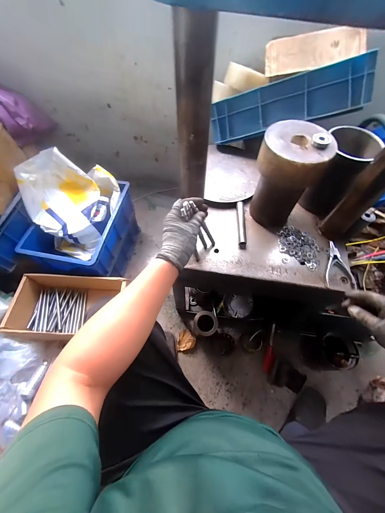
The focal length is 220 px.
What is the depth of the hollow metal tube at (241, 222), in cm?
61.1
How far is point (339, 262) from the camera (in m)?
0.55
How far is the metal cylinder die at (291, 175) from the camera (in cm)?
55.0
